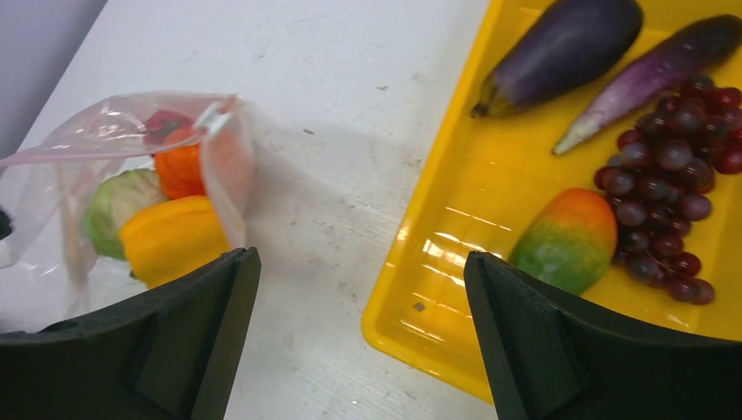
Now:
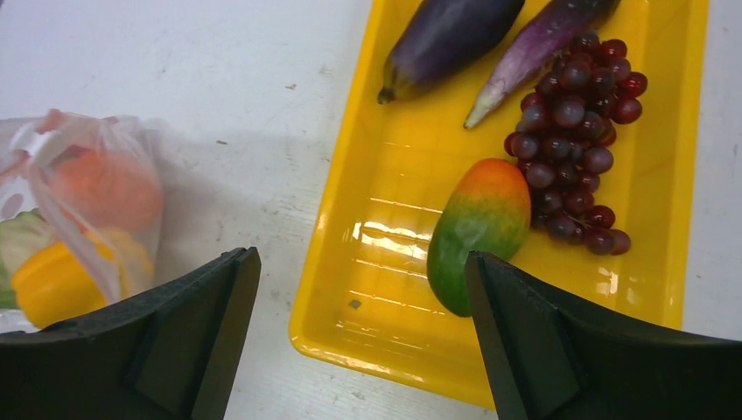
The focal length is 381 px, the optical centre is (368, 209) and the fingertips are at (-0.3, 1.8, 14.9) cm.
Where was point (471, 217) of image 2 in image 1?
[555, 243]
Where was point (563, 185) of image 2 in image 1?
[654, 227]
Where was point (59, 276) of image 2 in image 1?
[163, 235]
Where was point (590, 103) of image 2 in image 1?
[695, 149]
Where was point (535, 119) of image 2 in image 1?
[635, 157]
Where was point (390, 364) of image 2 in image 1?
[444, 370]
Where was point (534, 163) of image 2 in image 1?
[625, 200]
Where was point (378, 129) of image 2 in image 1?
[465, 141]
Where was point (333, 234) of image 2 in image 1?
[413, 237]
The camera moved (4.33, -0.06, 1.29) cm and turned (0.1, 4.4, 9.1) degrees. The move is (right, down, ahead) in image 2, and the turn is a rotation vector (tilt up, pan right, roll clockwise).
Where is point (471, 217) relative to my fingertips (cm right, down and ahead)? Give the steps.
Match in image 1: (555, 243)
Lens distortion: small
Without the rotation = (555, 243) rotated by (-0.1, -4.4, -9.1) degrees = (523, 216)
Parallax in x = 523 - 471 = 52 px
Pixels from centre = 523 - 368 = 155 px
Depth = (focal length * move right - pixels from centre * move ahead) / parallax = (381 * 4.33 - 155 * 1.29) / 52 = (1649.73 - 199.95) / 52 = 1449.78 / 52 = 27.9 cm
Right of the camera = (x - centre x) * depth / focal length = (471 - 368) * 27.9 / 381 = 7.5 cm
Down from the camera = (y - centre y) * depth / focal length = (217 - 209) * 27.9 / 381 = 0.6 cm
Offset = (right, down, depth) - fingertips = (7.5, 0.6, 27.9) - (-0.3, 1.8, 14.9) = (7.8, -1.2, 13.0) cm
Between the fingers? no
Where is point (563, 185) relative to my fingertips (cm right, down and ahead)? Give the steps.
Match in image 1: (654, 227)
Lens distortion: small
Without the rotation = (654, 227) rotated by (-0.1, -4.4, -9.1) degrees = (610, 186)
Parallax in x = 610 - 563 = 47 px
Pixels from centre = 610 - 368 = 242 px
Depth = (focal length * move right - pixels from centre * move ahead) / parallax = (381 * 4.33 - 242 * 1.29) / 47 = (1649.73 - 312.18) / 47 = 1337.55 / 47 = 28.5 cm
Right of the camera ≈ 14.8 cm
Down from the camera ≈ -1.8 cm
Offset = (right, down, depth) - fingertips = (14.8, -1.8, 28.5) - (-0.3, 1.8, 14.9) = (15.1, -3.6, 13.6) cm
Between the fingers? no
